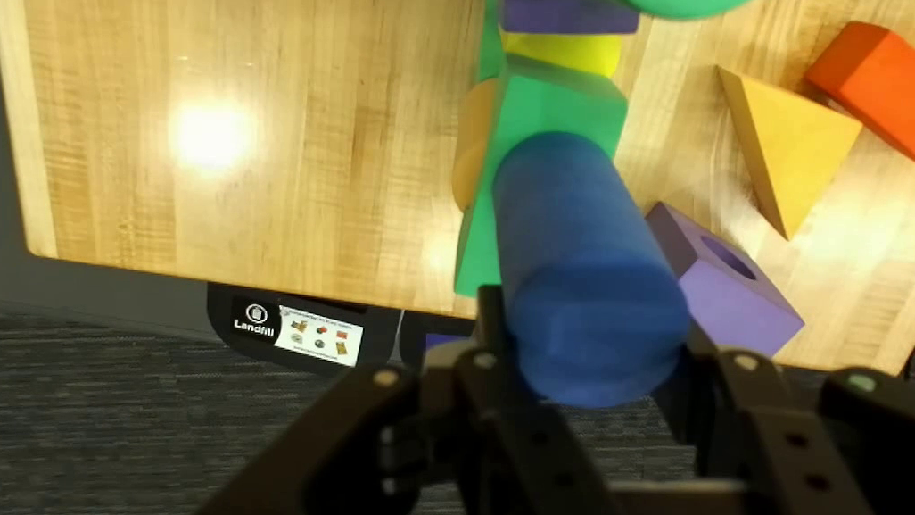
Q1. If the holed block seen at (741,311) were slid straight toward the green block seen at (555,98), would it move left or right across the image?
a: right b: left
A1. b

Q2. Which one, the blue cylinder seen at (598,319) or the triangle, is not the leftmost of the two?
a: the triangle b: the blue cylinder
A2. a

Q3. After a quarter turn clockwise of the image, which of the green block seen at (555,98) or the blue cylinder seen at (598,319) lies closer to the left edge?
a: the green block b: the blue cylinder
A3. b

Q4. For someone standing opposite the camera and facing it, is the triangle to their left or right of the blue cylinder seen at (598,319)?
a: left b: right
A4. a

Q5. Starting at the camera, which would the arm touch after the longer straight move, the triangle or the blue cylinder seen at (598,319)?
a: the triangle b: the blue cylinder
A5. a

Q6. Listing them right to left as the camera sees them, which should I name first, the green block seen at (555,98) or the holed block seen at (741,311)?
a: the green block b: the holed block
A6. b

